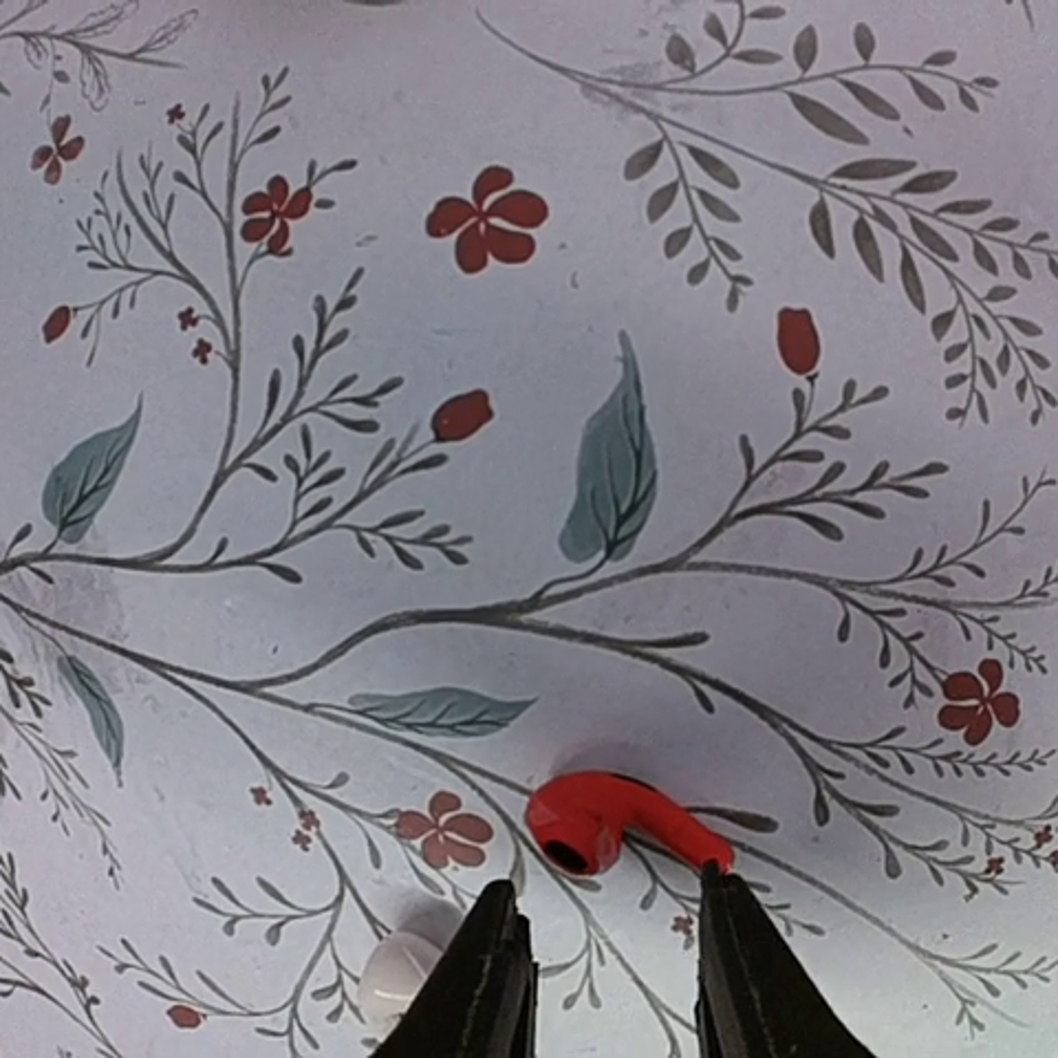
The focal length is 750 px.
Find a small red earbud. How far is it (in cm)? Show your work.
Pixel: (583, 814)
Endpoints: (527, 823), (702, 823)
Size in the image = 702 - 527 = 175 px
Actual size: about 2.7 cm
Depth = focal length * actual size / size in the image = 750 * 2.7 / 175 = 11.6 cm
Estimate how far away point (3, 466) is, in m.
0.114
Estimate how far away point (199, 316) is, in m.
0.108
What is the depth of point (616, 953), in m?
0.115
